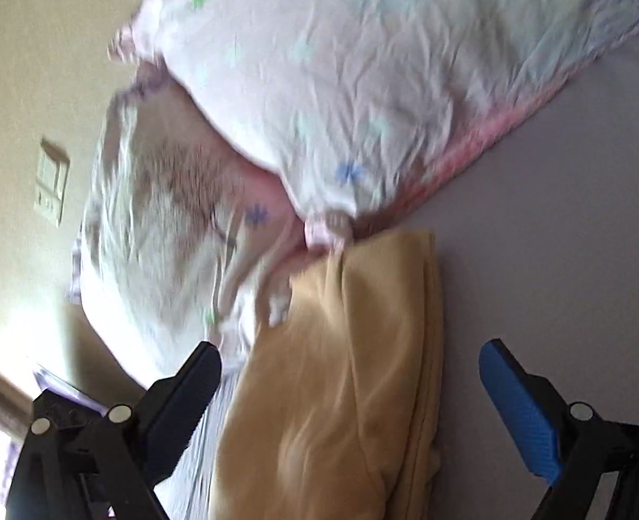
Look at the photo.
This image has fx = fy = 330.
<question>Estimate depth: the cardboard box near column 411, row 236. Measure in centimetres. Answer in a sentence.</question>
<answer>I can't answer that: there isn't a cardboard box in the photo.</answer>
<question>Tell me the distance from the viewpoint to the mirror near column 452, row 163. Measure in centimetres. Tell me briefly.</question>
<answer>No mirror in view, so I can't say.</answer>
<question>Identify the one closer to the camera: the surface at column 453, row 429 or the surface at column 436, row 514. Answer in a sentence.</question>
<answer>From the camera's viewpoint, the closer of the surface at column 453, row 429 and the surface at column 436, row 514 is the surface at column 436, row 514.</answer>
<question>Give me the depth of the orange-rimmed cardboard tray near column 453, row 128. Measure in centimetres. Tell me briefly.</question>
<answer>This photo doesn't show any orange-rimmed cardboard tray.</answer>
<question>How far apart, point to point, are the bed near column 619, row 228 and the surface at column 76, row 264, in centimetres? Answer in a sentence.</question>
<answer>The direct distance between the bed near column 619, row 228 and the surface at column 76, row 264 works out to 73.5 cm.</answer>
